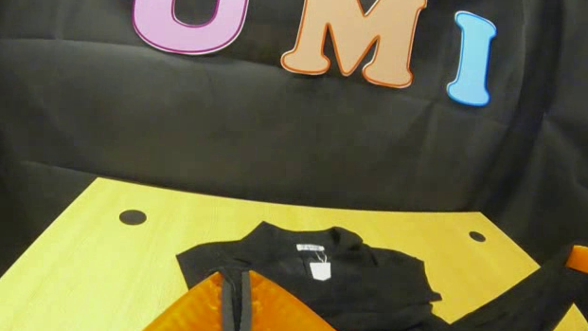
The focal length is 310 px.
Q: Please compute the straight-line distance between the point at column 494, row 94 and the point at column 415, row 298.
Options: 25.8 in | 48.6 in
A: 25.8 in
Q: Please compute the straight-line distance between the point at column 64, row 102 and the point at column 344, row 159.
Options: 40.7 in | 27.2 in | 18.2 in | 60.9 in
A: 27.2 in
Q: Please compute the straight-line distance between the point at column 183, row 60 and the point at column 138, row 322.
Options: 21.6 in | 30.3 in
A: 21.6 in
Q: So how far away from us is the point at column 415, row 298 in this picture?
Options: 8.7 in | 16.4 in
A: 16.4 in
